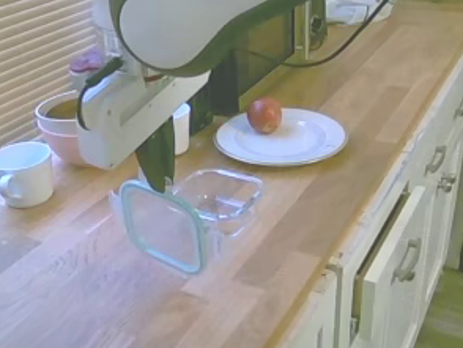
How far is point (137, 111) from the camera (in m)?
0.626
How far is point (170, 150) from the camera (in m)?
0.719
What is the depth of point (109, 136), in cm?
59.7
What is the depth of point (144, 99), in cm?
63.4
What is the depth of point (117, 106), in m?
0.594
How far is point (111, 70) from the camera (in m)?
0.591
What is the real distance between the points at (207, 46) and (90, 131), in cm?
18.9
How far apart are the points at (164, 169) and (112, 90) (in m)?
0.156
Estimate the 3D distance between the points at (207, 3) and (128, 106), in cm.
20.1
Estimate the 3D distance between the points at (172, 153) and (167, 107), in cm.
7.2
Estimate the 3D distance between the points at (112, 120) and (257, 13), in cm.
21.3
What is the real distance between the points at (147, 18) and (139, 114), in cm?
18.9
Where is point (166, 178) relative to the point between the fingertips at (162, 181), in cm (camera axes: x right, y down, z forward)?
0.5, -0.5, -1.8
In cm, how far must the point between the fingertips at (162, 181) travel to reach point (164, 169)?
3.2
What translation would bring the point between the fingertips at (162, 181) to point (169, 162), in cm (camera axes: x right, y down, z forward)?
0.9, -2.3, -2.2
